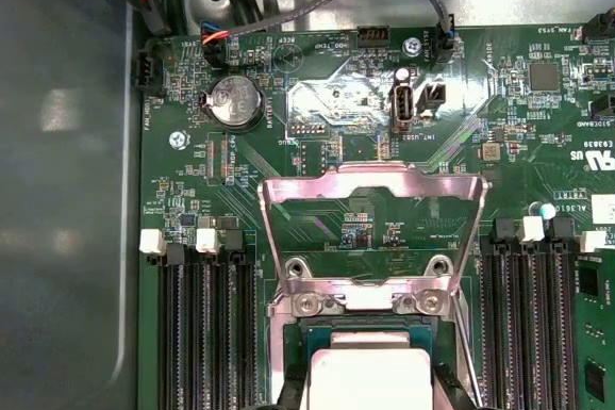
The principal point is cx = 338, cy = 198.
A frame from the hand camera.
Measured from the camera, what are the coordinates of the round coin battery along x right, y down, z forward? Please use centimetres. [-4.1, -3.7, 16.3]
